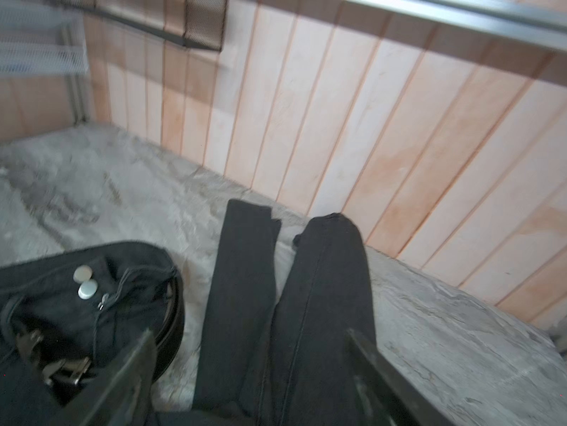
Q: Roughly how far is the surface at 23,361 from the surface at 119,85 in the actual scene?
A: Around 25.2 inches, point to point.
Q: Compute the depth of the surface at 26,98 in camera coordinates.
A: Its depth is about 19.7 inches.
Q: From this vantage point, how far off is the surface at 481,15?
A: That's 13.3 inches.
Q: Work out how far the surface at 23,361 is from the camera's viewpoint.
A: About 7.3 inches.
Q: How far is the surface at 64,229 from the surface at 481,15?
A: It's about 25.9 inches.
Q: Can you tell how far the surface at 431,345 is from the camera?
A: Approximately 15.4 inches.
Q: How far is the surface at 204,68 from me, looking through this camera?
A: The depth is 19.7 inches.
